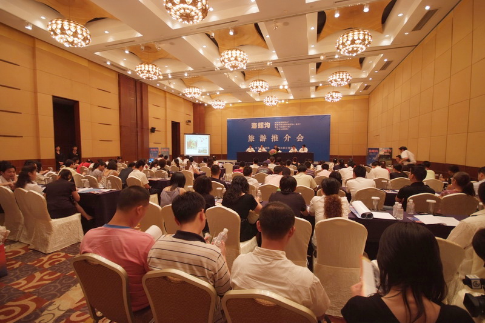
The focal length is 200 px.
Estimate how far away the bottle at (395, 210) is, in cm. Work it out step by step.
Edge pixels: (396, 201), (393, 216)
Real size ≈ 18.7 cm
Size in the image = √((396 - 393)² + (216 - 201)²) = 15 px
Distance = focal length × real size / size in the image = 200 × 18.7 / 15 = 249.3 cm
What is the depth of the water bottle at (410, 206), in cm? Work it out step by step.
Edge pixels: (410, 199), (410, 214)
Real size ≈ 19.3 cm
Size in the image = 214 - 199 = 15 px
Distance = focal length × real size / size in the image = 200 × 19.3 / 15 = 257.3 cm
